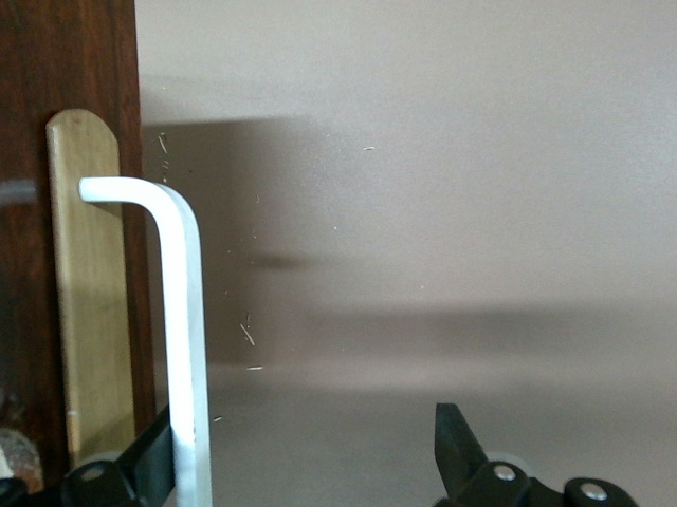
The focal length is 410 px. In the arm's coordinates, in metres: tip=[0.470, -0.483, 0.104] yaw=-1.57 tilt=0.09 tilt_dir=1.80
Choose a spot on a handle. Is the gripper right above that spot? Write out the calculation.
Handle: pixel (170, 210)
Where the gripper would land: (341, 332)
Error right in the picture ≈ -0.035 m
Error up in the picture ≈ 0.081 m
Picture right, in the arm's axes = (cos(yaw), sin(yaw)) = (cos(-1.57), sin(-1.57)) = (0.001, -1.000)
Picture up, in the arm's axes = (-sin(yaw), cos(yaw)) = (1.000, 0.001)
Move = error right × picture right + error up × picture up = -0.035 × (0.001, -1.000) + 0.081 × (1.000, 0.001) = (0.081, 0.035) m
New position = tip + move = (0.470, -0.483) + (0.081, 0.035) = (0.551, -0.448) m
Distance to move = √(0.081² + 0.035²) = 0.088 m
Lined up (within 0.02 m)? 0.088 ≥ 0.02, so no
